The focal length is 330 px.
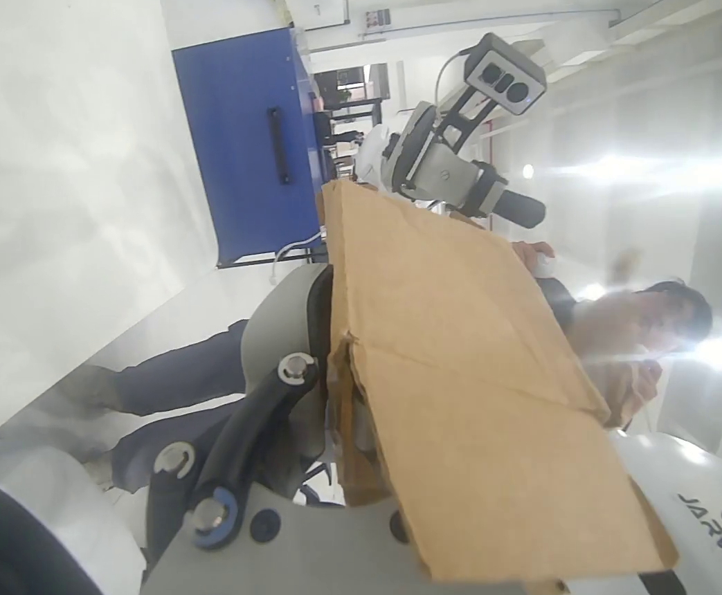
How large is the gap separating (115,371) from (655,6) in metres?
6.14

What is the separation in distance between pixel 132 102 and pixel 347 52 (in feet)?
19.36

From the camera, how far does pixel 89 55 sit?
0.32 metres

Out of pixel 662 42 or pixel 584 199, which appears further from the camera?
pixel 584 199

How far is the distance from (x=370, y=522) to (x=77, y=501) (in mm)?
746

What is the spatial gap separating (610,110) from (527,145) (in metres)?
1.66

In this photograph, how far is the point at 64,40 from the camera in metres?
0.28

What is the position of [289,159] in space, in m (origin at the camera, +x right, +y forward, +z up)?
(-0.140, 0.633, 0.269)

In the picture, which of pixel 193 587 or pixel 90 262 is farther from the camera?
pixel 90 262

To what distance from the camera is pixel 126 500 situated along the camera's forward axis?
102.7 centimetres

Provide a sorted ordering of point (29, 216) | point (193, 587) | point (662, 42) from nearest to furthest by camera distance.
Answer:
point (193, 587) < point (29, 216) < point (662, 42)

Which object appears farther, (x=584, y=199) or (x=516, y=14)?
(x=584, y=199)

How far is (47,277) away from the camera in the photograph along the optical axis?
255 mm

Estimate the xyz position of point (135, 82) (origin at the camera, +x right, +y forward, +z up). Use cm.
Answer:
(-29.5, 39.9, 28.2)

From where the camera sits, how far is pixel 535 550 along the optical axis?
0.191 ft

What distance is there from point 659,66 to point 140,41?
19.810 feet

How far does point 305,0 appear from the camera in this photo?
14.139 feet

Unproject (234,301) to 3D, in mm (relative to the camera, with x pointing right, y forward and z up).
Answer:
(-877, 2244, -27)

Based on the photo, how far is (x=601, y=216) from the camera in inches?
209.42

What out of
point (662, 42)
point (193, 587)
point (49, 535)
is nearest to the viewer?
point (193, 587)

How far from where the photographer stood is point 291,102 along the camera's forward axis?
606 millimetres

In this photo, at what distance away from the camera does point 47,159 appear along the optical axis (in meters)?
0.26

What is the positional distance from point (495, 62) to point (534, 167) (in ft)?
23.71
